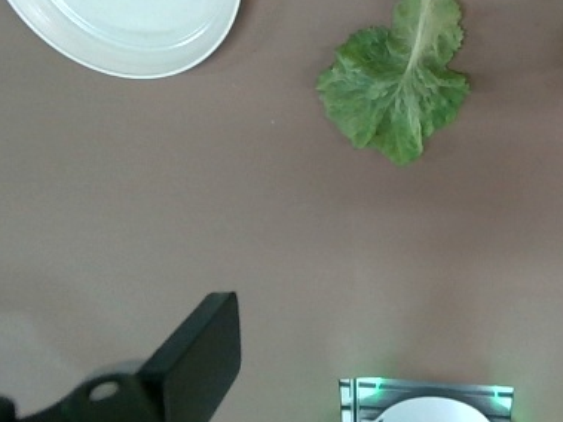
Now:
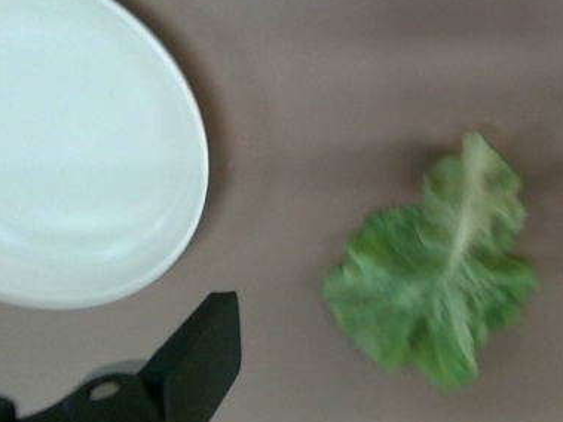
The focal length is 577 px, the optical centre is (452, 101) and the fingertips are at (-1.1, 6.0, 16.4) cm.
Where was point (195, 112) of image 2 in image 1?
out of view
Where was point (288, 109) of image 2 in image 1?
out of view
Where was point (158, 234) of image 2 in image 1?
[201, 35]
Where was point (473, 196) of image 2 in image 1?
[425, 16]
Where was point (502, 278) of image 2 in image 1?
[445, 83]
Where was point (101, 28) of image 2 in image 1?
out of view
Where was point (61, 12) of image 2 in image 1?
out of view
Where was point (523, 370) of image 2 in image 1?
[457, 160]
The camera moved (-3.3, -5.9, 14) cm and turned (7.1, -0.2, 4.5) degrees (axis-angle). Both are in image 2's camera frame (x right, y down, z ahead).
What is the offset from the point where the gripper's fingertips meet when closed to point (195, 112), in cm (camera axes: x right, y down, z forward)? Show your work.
Match in image 1: out of view, so can't triangulate
Depth: about 30.7 cm
Right of the camera = (x - centre x) * depth / focal length = (195 - 452) * 30.7 / 577 = -13.7 cm
Down from the camera = (y - centre y) * depth / focal length = (112 - 101) * 30.7 / 577 = 0.6 cm
From the fingertips = (right, down, depth) - fingertips = (-13.7, 0.6, 30.7) - (-1.1, 6.0, 16.4) = (-12.6, -5.4, 14.3) cm
Would closing now pinch that exact spot? no
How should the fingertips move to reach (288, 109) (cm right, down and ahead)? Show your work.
Match in image 1: out of view, so can't triangulate
Depth: about 32.3 cm
Right of the camera = (x - centre x) * depth / focal length = (288 - 452) * 32.3 / 577 = -9.2 cm
Down from the camera = (y - centre y) * depth / focal length = (109 - 101) * 32.3 / 577 = 0.4 cm
From the fingertips = (right, down, depth) - fingertips = (-9.2, 0.4, 32.3) - (-1.1, 6.0, 16.4) = (-8.1, -5.6, 15.9) cm
Would closing now pinch that exact spot? no
